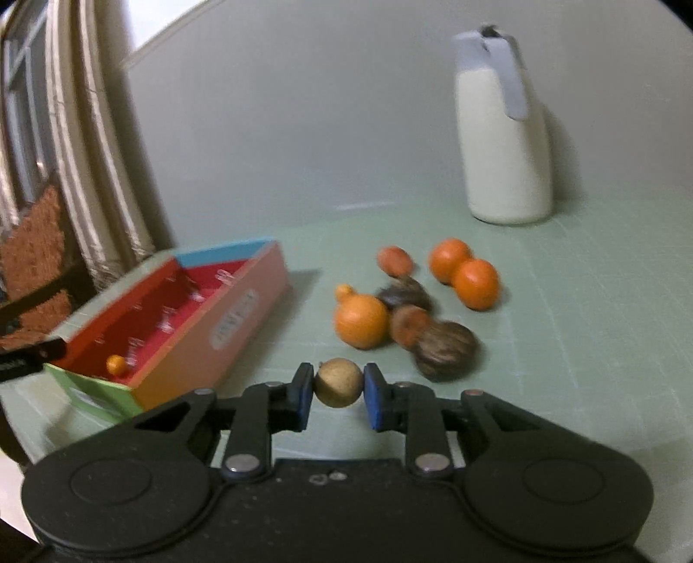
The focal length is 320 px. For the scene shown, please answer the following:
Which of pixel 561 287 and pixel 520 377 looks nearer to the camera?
pixel 520 377

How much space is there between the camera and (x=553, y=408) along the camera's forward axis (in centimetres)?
14.3

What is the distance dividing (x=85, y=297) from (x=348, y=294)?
2.896 ft

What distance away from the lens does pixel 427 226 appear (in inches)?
17.23

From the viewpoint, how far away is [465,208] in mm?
471

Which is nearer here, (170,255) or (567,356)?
(567,356)

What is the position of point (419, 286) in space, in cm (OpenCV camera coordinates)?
(6.5, -0.6, 25.2)

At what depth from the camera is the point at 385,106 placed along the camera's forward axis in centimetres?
46.7

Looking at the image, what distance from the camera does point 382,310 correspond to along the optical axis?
0.741ft

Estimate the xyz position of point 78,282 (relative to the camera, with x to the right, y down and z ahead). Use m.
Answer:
(-0.755, -0.036, 0.714)

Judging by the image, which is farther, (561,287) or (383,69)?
(383,69)

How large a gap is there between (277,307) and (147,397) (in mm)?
182

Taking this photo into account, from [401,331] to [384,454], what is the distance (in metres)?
0.086

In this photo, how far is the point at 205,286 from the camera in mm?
404

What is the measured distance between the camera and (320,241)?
483 millimetres

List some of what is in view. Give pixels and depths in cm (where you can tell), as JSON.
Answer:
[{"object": "tall cream jug", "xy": [505, 130], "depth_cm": 31.2}, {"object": "box", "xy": [182, 316]}, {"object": "small round tan fruit", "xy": [338, 382], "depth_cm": 12.2}]

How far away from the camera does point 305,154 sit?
554 mm

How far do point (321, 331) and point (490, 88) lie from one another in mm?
339
